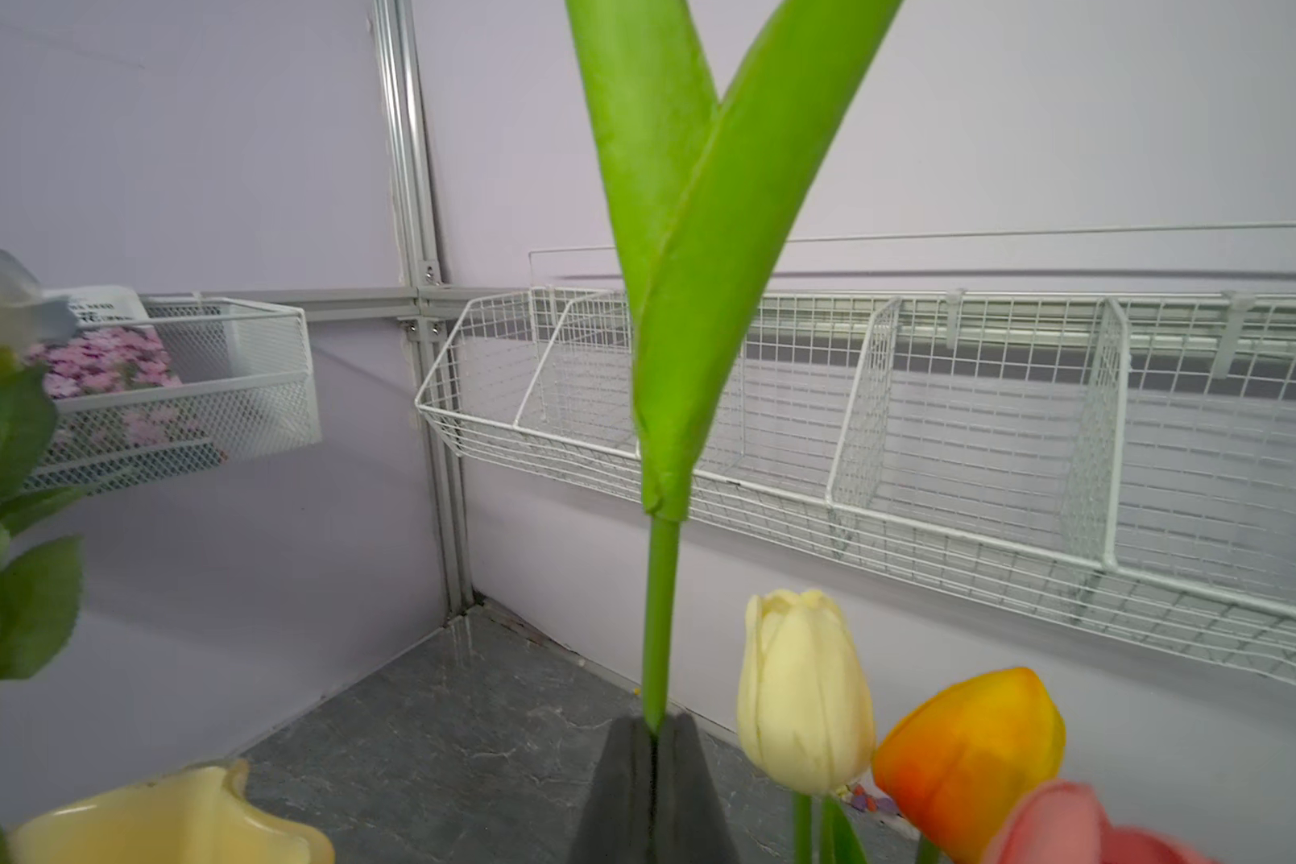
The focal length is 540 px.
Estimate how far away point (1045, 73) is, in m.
0.295
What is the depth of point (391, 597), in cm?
66.0
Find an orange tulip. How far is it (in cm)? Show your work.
Position in the image: (976, 746)
Edges: (912, 822), (1043, 687)
Apparent size = √((1043 - 912)² + (822 - 687)²) = 188 px
True size ≈ 4.2 cm
Distance from the camera = focal length · true size / apparent size = 540 · 4.2 / 188 = 12.1 cm
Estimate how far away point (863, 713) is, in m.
0.132
